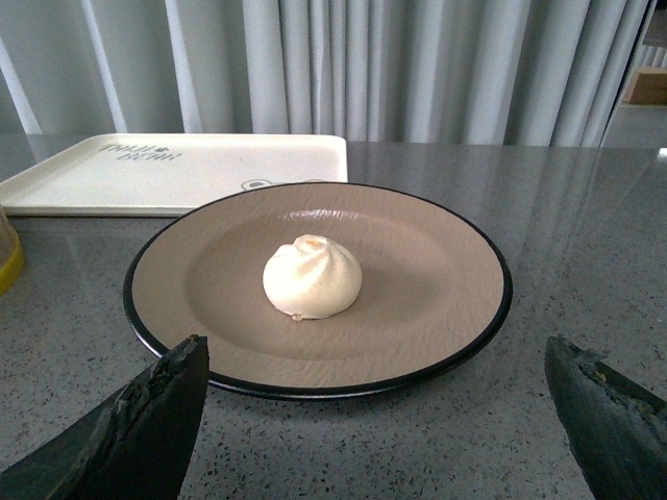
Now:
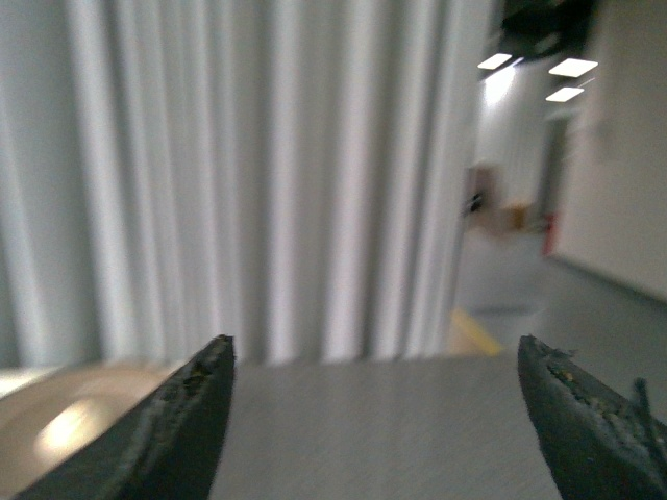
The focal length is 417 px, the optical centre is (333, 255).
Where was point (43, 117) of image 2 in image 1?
out of view
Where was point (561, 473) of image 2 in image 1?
on the gripper
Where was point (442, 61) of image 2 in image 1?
out of view
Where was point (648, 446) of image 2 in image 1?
on the gripper
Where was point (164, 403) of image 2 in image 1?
on the gripper
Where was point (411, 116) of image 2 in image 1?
out of view
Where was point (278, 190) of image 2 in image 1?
out of view
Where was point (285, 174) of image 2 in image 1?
out of view
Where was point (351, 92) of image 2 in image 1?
out of view
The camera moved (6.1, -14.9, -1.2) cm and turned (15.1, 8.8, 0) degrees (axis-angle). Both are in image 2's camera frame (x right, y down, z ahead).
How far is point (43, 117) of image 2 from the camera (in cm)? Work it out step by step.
In image 1: out of view, so can't triangulate
Depth by eye ≈ 53.4 cm
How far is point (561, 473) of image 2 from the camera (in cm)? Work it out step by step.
In image 1: it moves with the camera, so can't triangulate
Depth by eye ≈ 8.2 cm
